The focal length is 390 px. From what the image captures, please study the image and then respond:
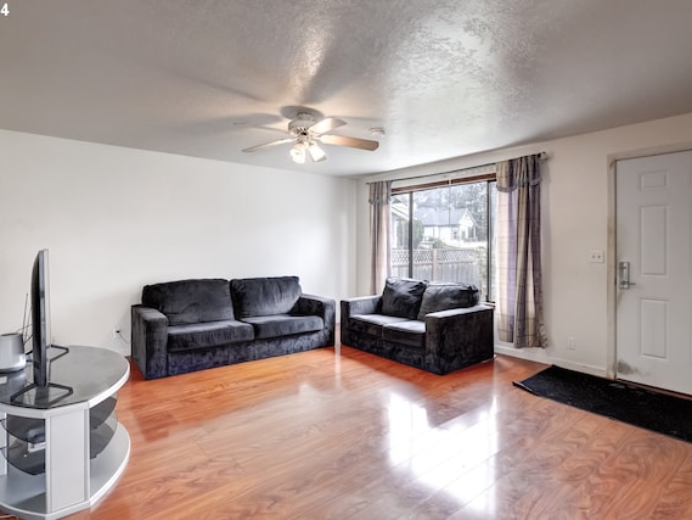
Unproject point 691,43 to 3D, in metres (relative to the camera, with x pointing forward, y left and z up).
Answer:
(2.10, -1.87, 1.17)

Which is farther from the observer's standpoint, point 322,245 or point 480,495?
point 322,245

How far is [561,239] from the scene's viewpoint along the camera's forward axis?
4.03m

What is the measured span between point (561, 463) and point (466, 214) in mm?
3253

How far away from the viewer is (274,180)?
213 inches

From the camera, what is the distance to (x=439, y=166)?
511 centimetres

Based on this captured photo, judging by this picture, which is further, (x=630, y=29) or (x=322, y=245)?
(x=322, y=245)

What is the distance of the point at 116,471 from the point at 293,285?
10.7ft

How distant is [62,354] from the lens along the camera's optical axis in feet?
7.77

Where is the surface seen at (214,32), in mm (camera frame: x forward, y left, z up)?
(1980, 676, 1170)

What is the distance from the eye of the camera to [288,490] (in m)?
2.00

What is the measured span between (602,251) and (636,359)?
1.04 metres

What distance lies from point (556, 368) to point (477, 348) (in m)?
0.78

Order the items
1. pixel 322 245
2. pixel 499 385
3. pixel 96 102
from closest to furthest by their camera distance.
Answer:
pixel 96 102 < pixel 499 385 < pixel 322 245

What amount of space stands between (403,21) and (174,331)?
3.31 m

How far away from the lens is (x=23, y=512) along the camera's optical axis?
1751mm

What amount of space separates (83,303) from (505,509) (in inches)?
165

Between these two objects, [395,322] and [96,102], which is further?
[395,322]

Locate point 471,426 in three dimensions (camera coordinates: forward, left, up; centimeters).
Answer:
(270, -88, -116)

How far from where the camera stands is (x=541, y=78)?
100 inches

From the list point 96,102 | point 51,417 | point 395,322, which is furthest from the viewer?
point 395,322

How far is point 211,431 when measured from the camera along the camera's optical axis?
261 cm

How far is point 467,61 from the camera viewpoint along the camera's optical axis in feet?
7.58
